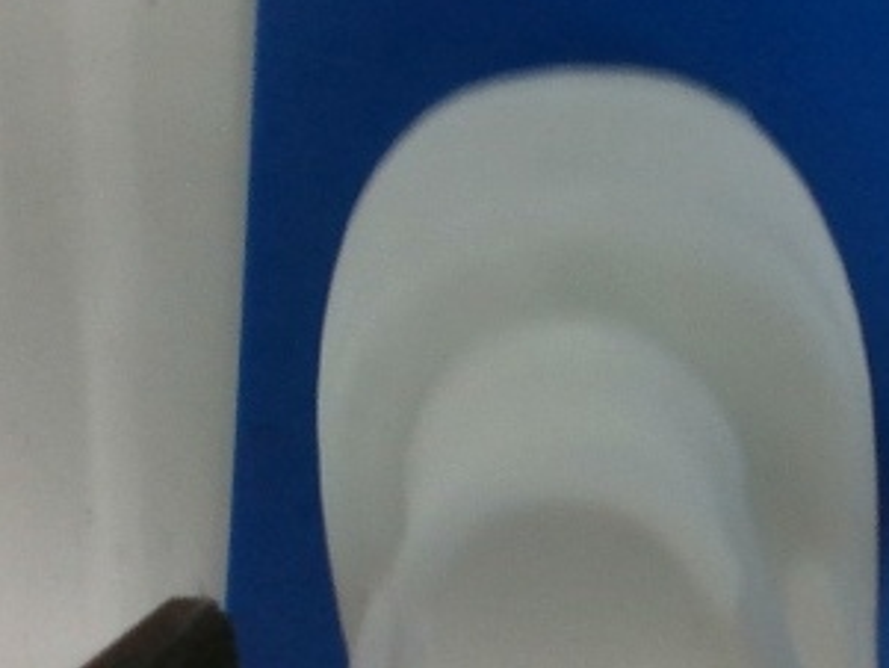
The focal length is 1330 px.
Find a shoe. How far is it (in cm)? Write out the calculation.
Pixel: (609, 501)
Edge pixels: (320, 475), (872, 475)
Span in pixels = 872 - 320 = 552 px
Real span ≈ 5.9 cm
Depth = focal length * real span / span in pixels = 1330 * 5.9 / 552 = 14.2 cm
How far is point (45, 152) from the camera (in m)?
0.128
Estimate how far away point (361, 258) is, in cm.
13.6
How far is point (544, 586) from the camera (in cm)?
13.3
